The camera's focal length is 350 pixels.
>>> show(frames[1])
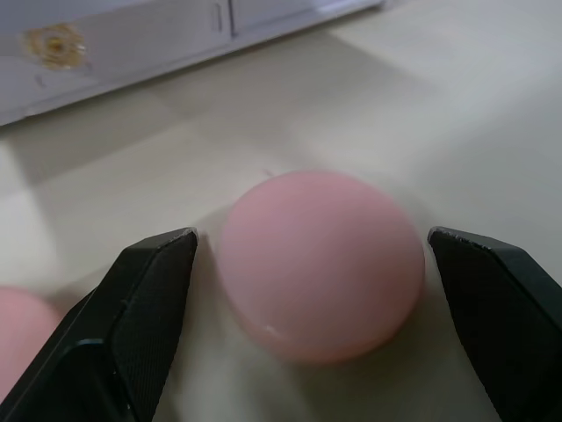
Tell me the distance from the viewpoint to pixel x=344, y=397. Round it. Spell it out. Three inches.
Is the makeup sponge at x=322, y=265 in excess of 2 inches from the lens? Yes.
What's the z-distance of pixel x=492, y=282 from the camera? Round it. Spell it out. Three inches.
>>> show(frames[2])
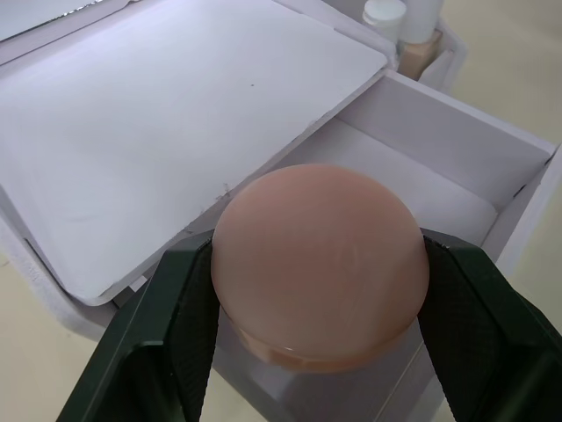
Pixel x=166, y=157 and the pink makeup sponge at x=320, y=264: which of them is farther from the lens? Pixel x=166, y=157.
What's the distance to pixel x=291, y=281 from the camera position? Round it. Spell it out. Three inches.
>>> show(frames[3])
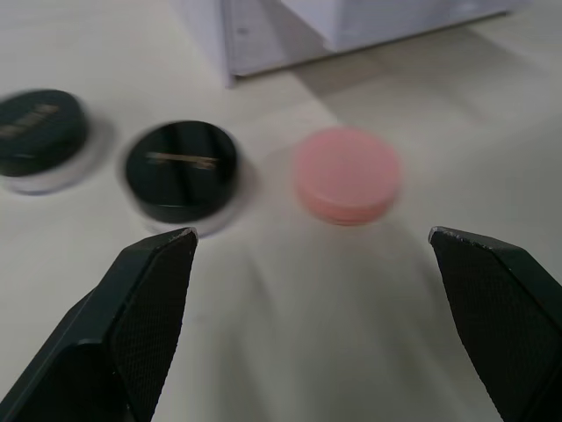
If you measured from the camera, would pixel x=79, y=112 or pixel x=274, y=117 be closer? Pixel x=79, y=112.
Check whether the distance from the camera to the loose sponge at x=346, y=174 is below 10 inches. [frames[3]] Yes.
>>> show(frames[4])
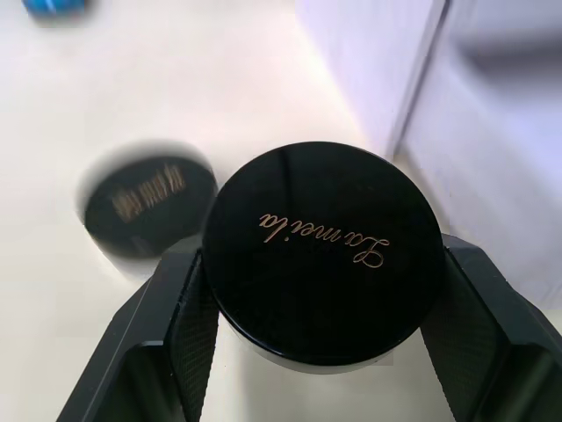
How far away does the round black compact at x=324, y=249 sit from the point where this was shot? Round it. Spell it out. Three inches.
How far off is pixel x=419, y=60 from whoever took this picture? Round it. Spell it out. Five inches.
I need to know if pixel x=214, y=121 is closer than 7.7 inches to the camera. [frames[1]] Yes.
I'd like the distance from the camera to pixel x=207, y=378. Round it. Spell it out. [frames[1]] Three inches.
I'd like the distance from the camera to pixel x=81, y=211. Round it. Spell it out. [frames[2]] Four inches.
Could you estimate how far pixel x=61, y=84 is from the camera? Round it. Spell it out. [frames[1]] Five inches.
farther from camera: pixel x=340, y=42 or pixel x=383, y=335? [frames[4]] Pixel x=340, y=42.
